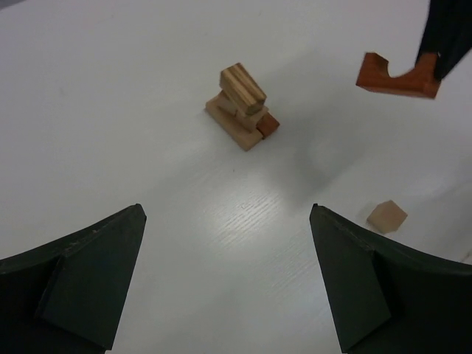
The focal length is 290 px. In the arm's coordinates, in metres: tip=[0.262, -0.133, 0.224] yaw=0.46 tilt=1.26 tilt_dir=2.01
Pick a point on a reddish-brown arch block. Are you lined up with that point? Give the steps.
Reddish-brown arch block: at (396, 85)
Where the gripper would land if lowered vertically: (219, 261)
Error right in the image ≈ 0.141 m
Error up in the image ≈ 0.119 m
Image right, in the arm's axes = (cos(yaw), sin(yaw)) = (cos(0.46), sin(0.46)) = (0.896, 0.444)
Image up, in the arm's axes = (-sin(yaw), cos(yaw)) = (-0.444, 0.896)
Move = error right × image right + error up × image up = 0.141 × (0.896, 0.444) + 0.119 × (-0.444, 0.896) = (0.074, 0.169) m
Goal = tip + move = (0.262, -0.133) + (0.074, 0.169) = (0.336, 0.036) m
Length of the move = √(0.074² + 0.169²) = 0.184 m
Lined up (within 0.02 m)? 0.184 ≥ 0.02, so no
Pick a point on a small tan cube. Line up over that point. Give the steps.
Small tan cube: at (387, 216)
Where the gripper would land if lowered vertically: (219, 261)
Error right in the image ≈ 0.213 m
Error up in the image ≈ 0.052 m
Image right, in the arm's axes = (cos(yaw), sin(yaw)) = (cos(0.46), sin(0.46)) = (0.896, 0.444)
Image up, in the arm's axes = (-sin(yaw), cos(yaw)) = (-0.444, 0.896)
Move = error right × image right + error up × image up = 0.213 × (0.896, 0.444) + 0.052 × (-0.444, 0.896) = (0.168, 0.141) m
Goal = tip + move = (0.262, -0.133) + (0.168, 0.141) = (0.430, 0.008) m
Length of the move = √(0.168² + 0.141²) = 0.219 m
Lined up to begin with (within 0.02 m)? 0.219 ≥ 0.02, so no
